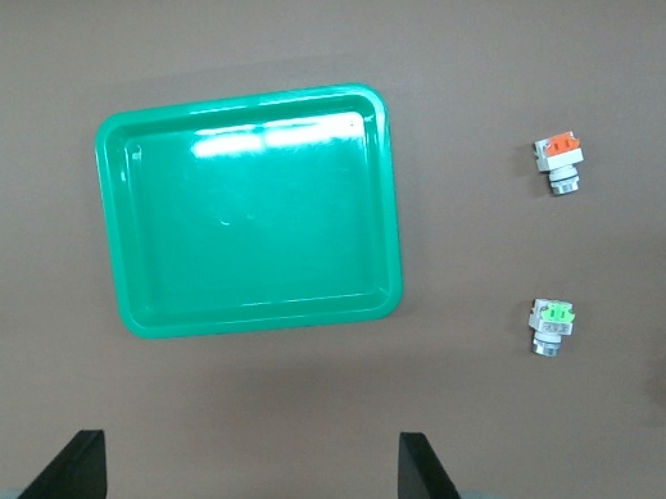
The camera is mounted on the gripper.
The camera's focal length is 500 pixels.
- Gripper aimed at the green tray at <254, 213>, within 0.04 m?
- No
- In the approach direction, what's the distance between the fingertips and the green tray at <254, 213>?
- About 43.3 cm, forward only.
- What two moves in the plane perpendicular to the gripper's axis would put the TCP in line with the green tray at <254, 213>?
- Shift 2.6 cm left and 7.4 cm up.
